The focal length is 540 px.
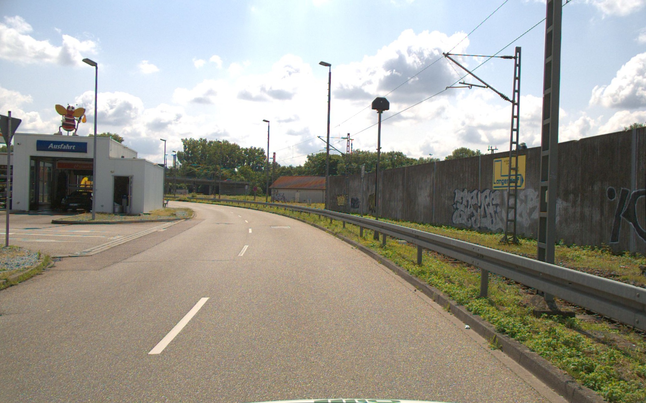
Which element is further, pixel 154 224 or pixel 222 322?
pixel 154 224

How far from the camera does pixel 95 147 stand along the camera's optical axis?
87.6ft

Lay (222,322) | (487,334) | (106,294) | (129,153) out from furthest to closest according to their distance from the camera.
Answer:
(129,153)
(106,294)
(222,322)
(487,334)

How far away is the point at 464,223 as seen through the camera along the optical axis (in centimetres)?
3126

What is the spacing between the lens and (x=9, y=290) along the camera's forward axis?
8.80 meters

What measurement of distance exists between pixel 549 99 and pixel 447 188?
2655cm

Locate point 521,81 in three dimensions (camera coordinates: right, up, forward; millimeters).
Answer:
(7874, 4545, 22112)

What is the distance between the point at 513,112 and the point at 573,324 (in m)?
16.7

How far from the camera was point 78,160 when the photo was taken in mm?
33182

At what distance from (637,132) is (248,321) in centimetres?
1596

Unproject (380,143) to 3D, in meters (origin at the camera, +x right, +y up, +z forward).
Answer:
(1.88, 1.91, 19.69)

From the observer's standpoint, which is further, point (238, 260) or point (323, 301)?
point (238, 260)

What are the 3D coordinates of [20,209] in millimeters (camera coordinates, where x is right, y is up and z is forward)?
(-18292, -648, 32306)

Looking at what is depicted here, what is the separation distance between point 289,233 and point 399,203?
2053 centimetres

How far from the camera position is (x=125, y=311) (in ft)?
24.1

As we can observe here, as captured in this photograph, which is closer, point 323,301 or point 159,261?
point 323,301

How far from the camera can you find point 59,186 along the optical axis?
38681mm

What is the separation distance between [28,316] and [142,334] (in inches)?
81.9

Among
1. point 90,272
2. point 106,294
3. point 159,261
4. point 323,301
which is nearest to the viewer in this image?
point 323,301

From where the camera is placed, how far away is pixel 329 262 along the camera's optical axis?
13.0 metres

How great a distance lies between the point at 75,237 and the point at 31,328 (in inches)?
539

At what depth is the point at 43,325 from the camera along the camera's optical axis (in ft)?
21.7

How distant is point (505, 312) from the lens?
678 cm
